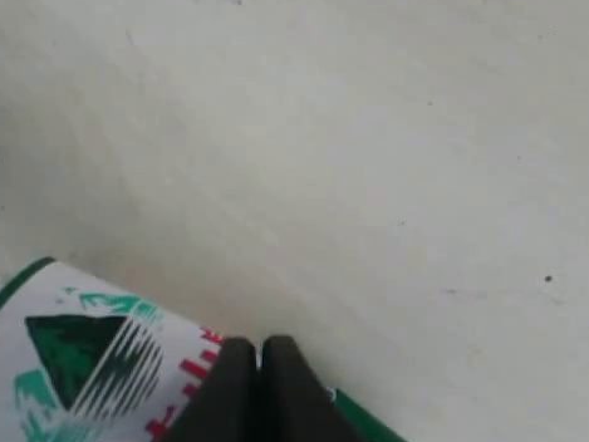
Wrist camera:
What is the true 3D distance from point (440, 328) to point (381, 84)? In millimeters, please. 59 millimeters
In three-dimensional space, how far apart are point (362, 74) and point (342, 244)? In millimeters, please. 41 millimeters
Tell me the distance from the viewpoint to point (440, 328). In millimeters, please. 149 millimeters
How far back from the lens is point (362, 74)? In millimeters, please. 148 millimeters
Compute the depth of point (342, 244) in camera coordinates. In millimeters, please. 149 millimeters
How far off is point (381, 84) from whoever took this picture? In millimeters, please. 148 millimeters
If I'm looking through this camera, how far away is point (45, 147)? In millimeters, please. 152 millimeters
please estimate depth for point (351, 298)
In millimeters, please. 150 millimeters
